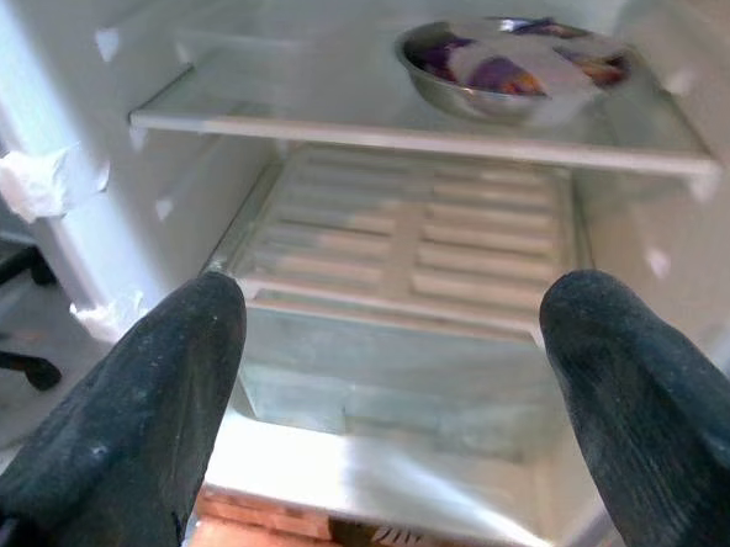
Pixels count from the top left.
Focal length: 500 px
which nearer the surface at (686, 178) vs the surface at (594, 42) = The surface at (686, 178).
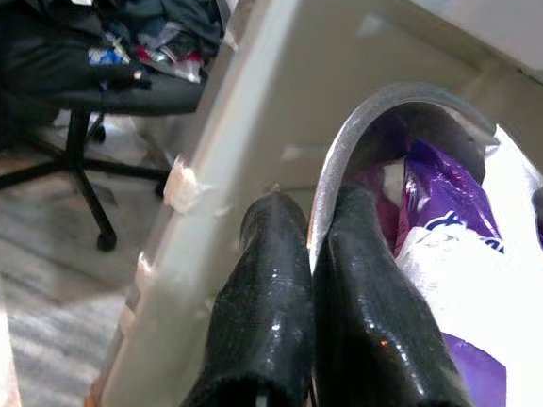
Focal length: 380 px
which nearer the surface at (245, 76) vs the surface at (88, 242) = The surface at (245, 76).
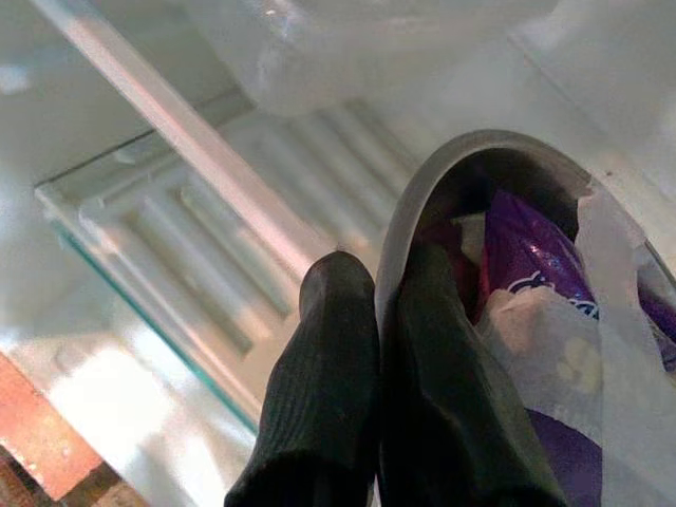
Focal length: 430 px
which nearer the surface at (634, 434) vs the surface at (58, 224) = The surface at (634, 434).
